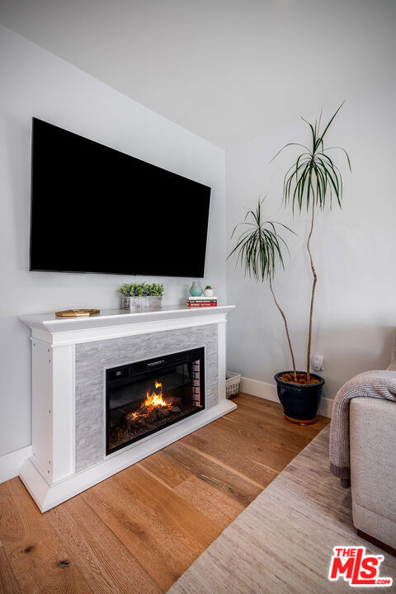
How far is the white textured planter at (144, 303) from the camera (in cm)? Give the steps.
Endpoints: (120, 304), (162, 303)
Actual span: about 28.0 cm
Span in the image = sqrt((162 - 120)^2 + (304 - 303)^2) = 42 px
Focal length: about 280 px
Distance from the camera = focal length * actual span / span in the image = 280 * 28.0 / 42 = 186.7 cm
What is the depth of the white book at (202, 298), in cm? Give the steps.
Endpoints: (188, 298), (217, 298)
Actual span: about 23.3 cm
Span in the image = 217 - 188 = 29 px
Distance from the camera = focal length * actual span / span in the image = 280 * 23.3 / 29 = 225.0 cm
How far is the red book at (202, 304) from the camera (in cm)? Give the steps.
Endpoints: (187, 304), (217, 304)
Actual span: about 23.8 cm
Span in the image = 217 - 187 = 30 px
Distance from the camera = focal length * actual span / span in the image = 280 * 23.8 / 30 = 222.1 cm
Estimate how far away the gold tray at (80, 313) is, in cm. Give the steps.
Endpoints: (55, 314), (99, 312)
Actual span: about 24.1 cm
Span in the image = sqrt((99 - 55)^2 + (314 - 312)^2) = 44 px
Distance from the camera = focal length * actual span / span in the image = 280 * 24.1 / 44 = 153.4 cm
